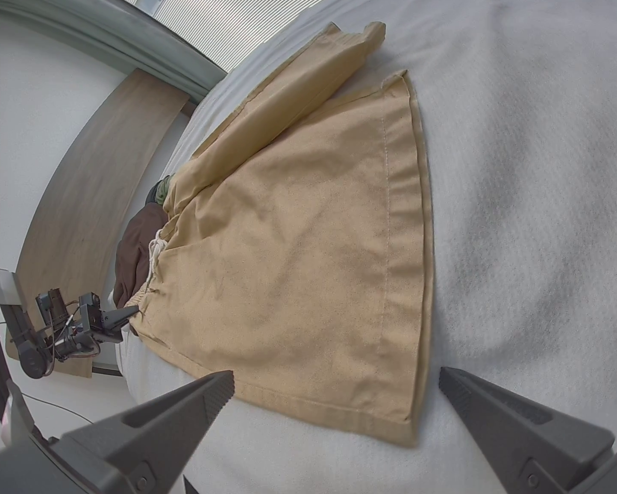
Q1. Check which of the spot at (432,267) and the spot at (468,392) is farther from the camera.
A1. spot at (432,267)

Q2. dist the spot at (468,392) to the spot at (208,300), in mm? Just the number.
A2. 237

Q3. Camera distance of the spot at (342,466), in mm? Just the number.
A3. 82

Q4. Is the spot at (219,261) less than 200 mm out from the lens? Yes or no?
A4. No

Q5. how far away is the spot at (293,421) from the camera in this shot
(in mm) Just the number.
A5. 111

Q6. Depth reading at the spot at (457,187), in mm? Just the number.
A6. 92

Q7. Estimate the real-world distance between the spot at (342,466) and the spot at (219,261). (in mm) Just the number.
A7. 215

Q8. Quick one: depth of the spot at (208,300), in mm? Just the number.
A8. 227

